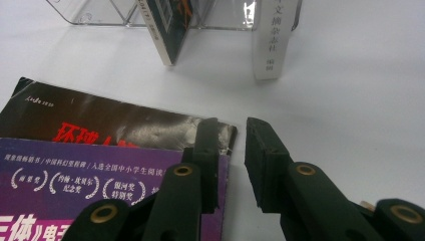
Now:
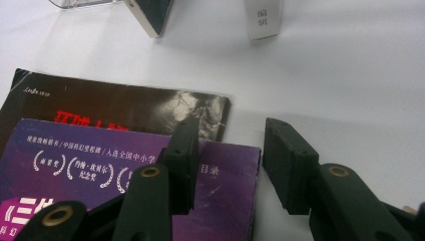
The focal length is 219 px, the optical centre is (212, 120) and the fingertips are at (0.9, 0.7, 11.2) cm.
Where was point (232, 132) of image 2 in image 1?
[236, 157]
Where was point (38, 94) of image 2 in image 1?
[41, 104]
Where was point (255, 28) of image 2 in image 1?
[261, 71]
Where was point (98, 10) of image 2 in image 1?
[111, 31]
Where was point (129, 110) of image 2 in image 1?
[141, 129]
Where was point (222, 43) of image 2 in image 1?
[229, 79]
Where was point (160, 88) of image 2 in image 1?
[173, 112]
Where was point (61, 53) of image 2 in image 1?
[68, 67]
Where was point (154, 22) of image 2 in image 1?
[171, 52]
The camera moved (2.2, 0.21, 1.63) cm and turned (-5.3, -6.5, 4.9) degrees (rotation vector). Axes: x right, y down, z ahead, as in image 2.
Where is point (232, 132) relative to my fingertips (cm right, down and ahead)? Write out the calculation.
In image 1: (236, 157)
Lens distortion: small
Without the rotation = (236, 157) rotated by (5.3, 6.5, -4.9) degrees = (263, 134)
Shift in x = 263 - 232 = 31 px
Pixels from centre = 263 - 212 = 51 px
Depth = (focal length * move right - pixels from centre * move ahead) / shift = (219 * 2.2 - 51 * 1.63) / 31 = (481.8 - 83.13) / 31 = 398.67 / 31 = 12.9 cm
Right of the camera = (x - centre x) * depth / focal length = (232 - 212) * 12.9 / 219 = 1.2 cm
Down from the camera = (y - centre y) * depth / focal length = (132 - 120) * 12.9 / 219 = 0.7 cm
Offset = (right, down, depth) - fingertips = (1.2, 0.7, 12.9) - (0.9, 0.7, 11.2) = (0.3, 0.0, 1.7) cm
Would the fingertips close on that exact spot? no
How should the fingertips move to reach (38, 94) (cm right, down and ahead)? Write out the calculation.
In image 1: (41, 104)
Lens distortion: small
Without the rotation = (41, 104) rotated by (5.3, 6.5, -4.9) degrees = (75, 98)
Shift in x = 75 - 38 = 37 px
Pixels from centre = 75 - 212 = -137 px
Depth = (focal length * move right - pixels from centre * move ahead) / shift = (219 * 2.2 - (-137) * 1.63) / 37 = (481.8 - (-223.31)) / 37 = 705.11 / 37 = 19.1 cm
Right of the camera ≈ -15.4 cm
Down from the camera ≈ -2.3 cm
Offset = (right, down, depth) - fingertips = (-15.4, -2.3, 19.1) - (0.9, 0.7, 11.2) = (-16.3, -3.0, 7.9) cm
Would the fingertips close on that exact spot? no
